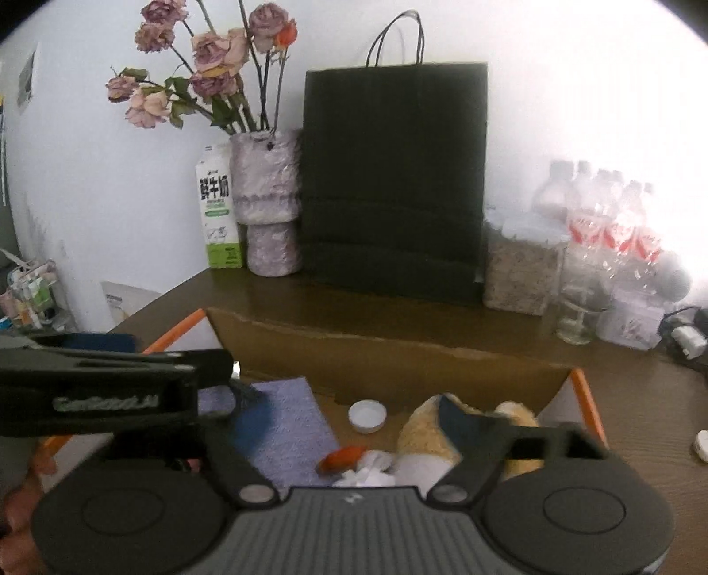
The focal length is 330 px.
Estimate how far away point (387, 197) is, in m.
0.411
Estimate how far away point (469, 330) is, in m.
0.396
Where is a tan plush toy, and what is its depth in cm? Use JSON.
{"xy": [421, 438], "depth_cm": 18.8}
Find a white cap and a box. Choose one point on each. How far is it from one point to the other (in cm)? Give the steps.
White cap: pixel (366, 415), depth ~ 26.2 cm
Box: pixel (376, 350), depth ~ 25.6 cm
Offset in the image plane ~ 5.5 cm
Depth offset = 26.2 - 25.6 = 0.6 cm
Distance = sqrt(offset in the image plane**2 + depth offset**2) = sqrt(5.5**2 + 0.6**2) = 5.5 cm
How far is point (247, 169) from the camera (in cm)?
44.6
